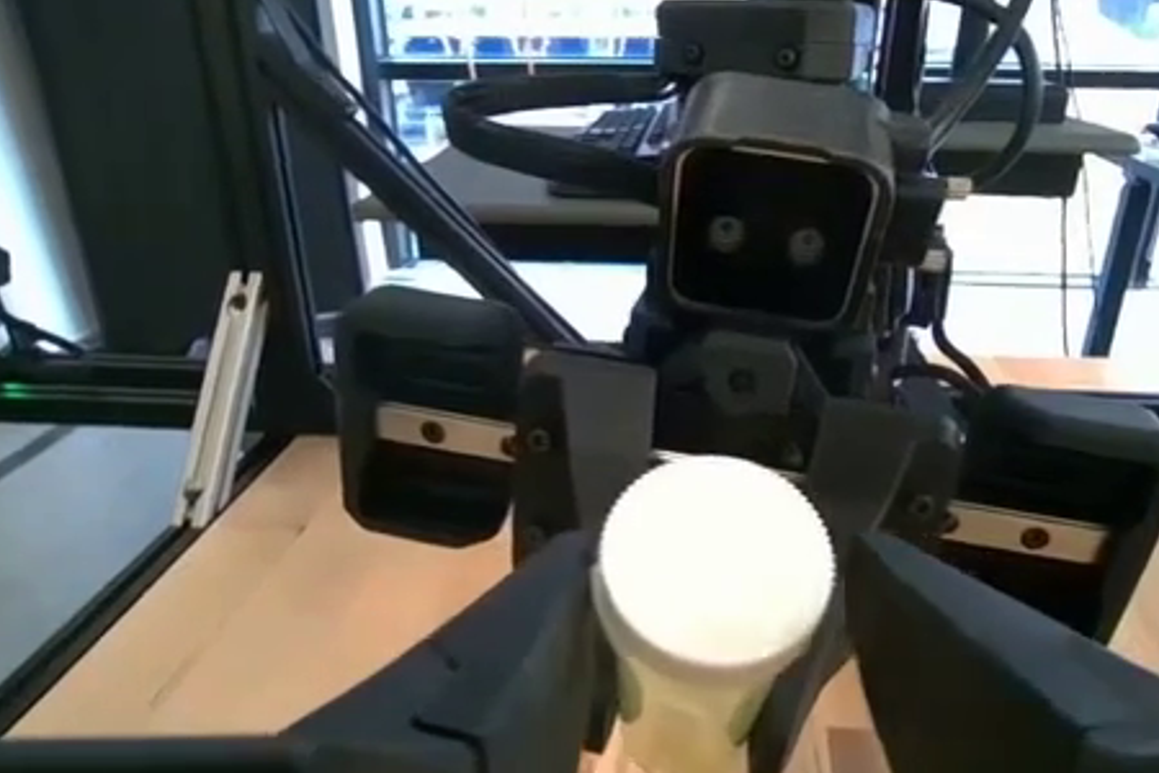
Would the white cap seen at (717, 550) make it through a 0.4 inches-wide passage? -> no
